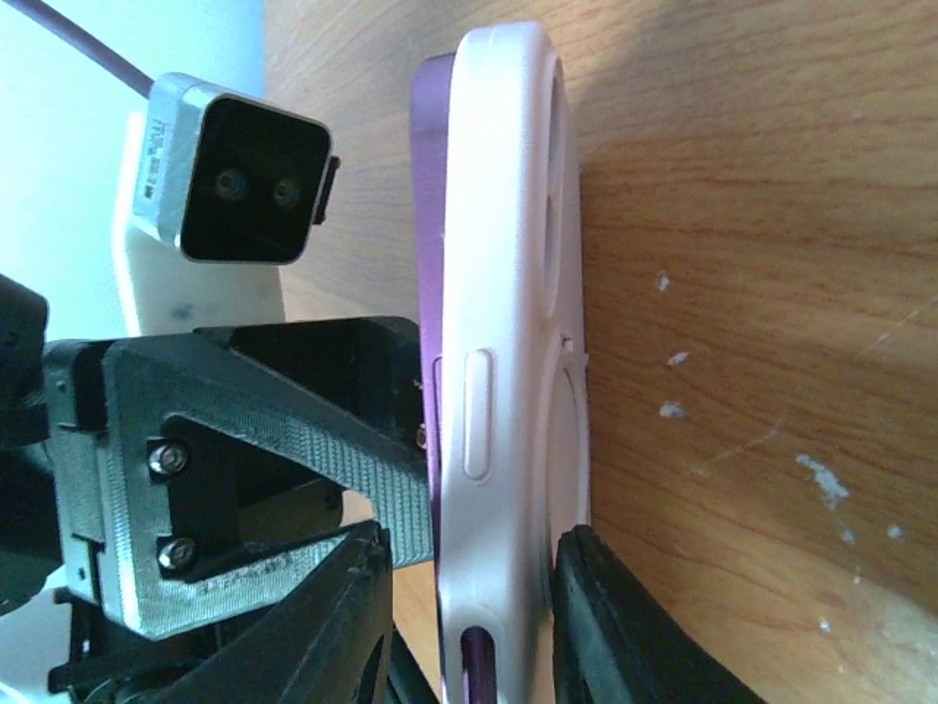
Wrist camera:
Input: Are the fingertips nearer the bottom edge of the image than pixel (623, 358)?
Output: Yes
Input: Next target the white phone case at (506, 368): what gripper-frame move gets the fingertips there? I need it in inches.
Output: Right: 0.1 inches, then up: 1.4 inches, then back: 0.1 inches
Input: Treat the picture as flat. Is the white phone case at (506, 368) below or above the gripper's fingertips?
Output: Above
